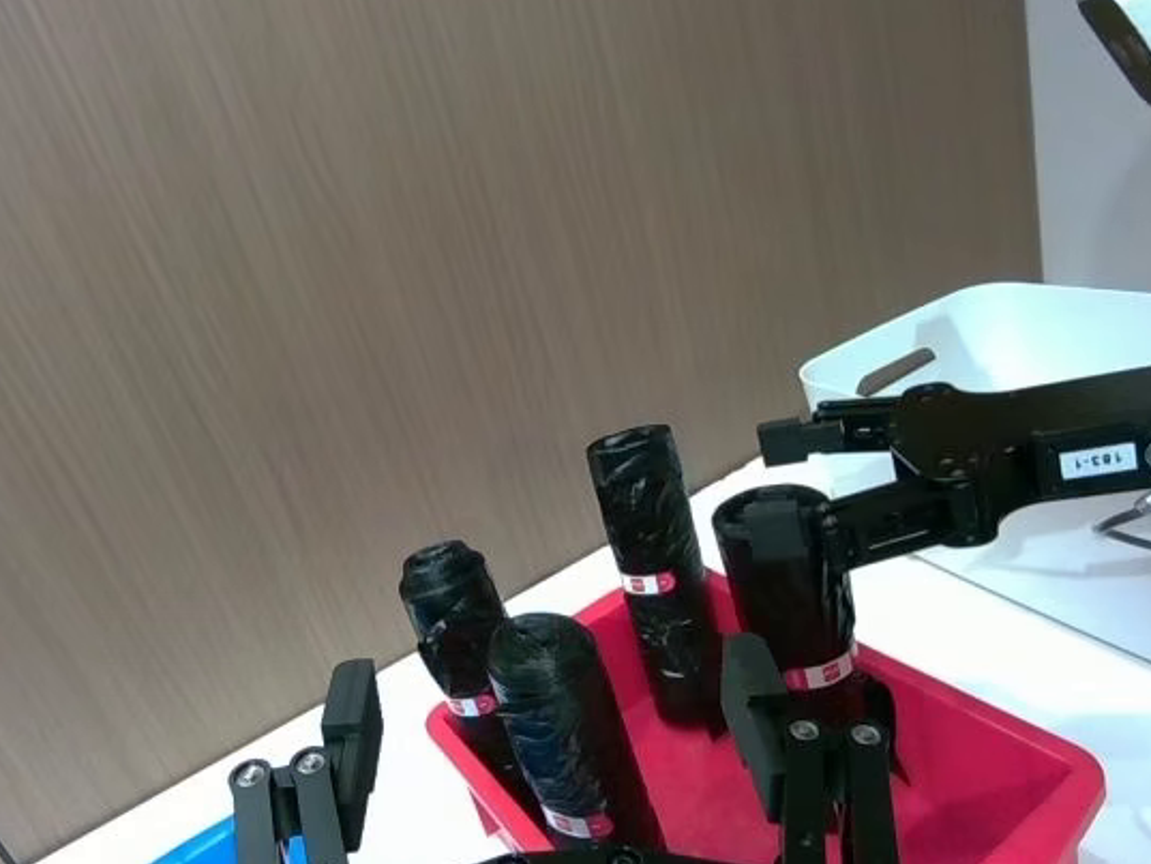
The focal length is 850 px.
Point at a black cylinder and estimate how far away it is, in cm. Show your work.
Position in the image: (547, 676)
Endpoints: (518, 756), (623, 720)
Span in pixels = √((623 - 518)² + (756 - 720)²) = 111 px
Physical span ≈ 4.1 cm
Distance = focal length · physical span / span in pixels = 850 · 4.1 / 111 = 31.4 cm
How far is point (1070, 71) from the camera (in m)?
0.755
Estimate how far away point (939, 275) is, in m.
0.788
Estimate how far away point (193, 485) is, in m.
0.522
